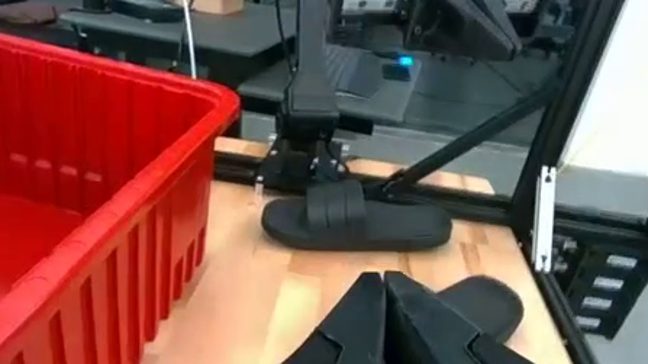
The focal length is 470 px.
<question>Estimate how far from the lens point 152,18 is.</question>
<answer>About 1.124 m.</answer>
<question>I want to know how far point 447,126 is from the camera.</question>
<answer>3.498 m or so.</answer>
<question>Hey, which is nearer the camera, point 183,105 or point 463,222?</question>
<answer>Point 183,105 sits closer.</answer>
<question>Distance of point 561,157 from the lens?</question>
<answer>Roughly 0.708 m.</answer>
